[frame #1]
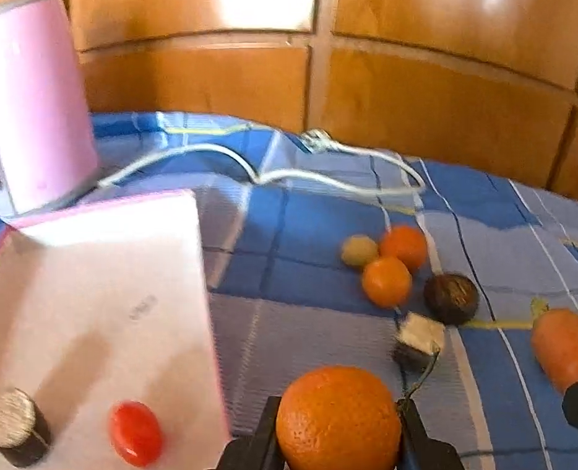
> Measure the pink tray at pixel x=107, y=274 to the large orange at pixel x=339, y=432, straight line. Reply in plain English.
~23.6 cm
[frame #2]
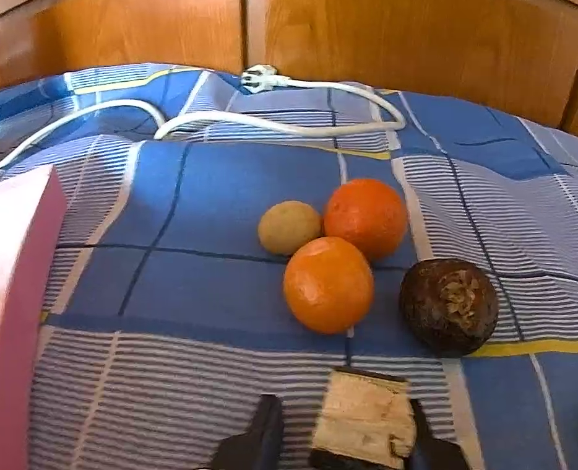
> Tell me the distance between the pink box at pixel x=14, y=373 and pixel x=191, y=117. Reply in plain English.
About 18.1 cm apart.
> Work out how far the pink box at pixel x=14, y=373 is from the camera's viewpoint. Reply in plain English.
The pink box at pixel x=14, y=373 sits about 10.1 cm away.
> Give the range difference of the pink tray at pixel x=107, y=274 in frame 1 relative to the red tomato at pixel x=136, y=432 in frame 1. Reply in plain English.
Around 12.5 cm deeper.
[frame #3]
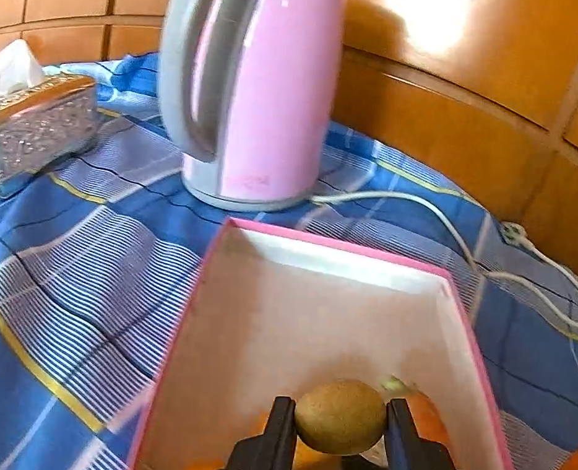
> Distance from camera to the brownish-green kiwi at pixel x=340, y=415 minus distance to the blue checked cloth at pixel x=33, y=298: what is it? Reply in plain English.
-12.4 cm.
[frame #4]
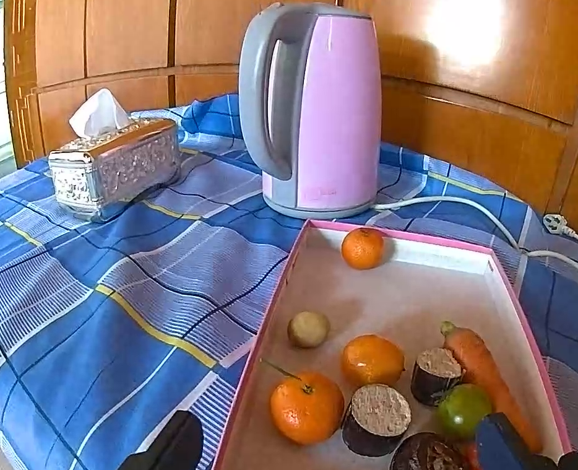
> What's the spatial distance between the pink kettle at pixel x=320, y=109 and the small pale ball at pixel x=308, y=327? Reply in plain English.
It comes to 23.1 cm.
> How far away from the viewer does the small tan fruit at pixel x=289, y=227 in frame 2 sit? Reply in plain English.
The depth is 16.6 cm.
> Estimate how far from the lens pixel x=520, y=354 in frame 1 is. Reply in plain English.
It's roughly 21.4 cm from the lens.
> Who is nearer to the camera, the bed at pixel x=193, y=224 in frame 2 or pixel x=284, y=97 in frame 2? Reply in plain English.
Going with the bed at pixel x=193, y=224 in frame 2.
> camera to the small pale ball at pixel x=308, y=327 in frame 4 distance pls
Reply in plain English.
Looks like 24.2 cm.
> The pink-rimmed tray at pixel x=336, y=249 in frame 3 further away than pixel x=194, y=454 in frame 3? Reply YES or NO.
YES
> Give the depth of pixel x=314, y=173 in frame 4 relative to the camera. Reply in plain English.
That's 40.3 cm.
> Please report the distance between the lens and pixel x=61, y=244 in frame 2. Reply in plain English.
The depth is 18.2 cm.
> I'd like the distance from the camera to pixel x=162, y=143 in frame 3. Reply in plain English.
Pixel x=162, y=143 in frame 3 sits about 45.5 cm away.
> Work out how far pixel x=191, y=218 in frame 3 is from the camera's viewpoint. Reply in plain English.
The camera is 33.4 cm from pixel x=191, y=218 in frame 3.
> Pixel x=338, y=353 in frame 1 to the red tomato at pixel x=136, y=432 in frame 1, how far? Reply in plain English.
roughly 12.4 cm
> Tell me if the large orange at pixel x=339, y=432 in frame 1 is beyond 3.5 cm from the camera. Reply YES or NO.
YES
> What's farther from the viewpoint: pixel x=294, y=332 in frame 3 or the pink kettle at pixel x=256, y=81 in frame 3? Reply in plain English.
The pink kettle at pixel x=256, y=81 in frame 3 lies farther out.
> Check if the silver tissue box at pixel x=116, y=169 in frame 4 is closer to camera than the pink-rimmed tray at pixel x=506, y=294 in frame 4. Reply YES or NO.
NO
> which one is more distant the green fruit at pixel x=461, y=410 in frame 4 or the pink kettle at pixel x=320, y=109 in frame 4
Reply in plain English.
The pink kettle is more distant.
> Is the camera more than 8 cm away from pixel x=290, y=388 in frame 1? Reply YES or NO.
YES
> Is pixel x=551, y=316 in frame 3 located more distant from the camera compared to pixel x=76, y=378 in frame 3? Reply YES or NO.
YES
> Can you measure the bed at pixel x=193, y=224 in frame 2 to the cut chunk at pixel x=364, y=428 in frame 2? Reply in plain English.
Estimated: 13.6 cm.
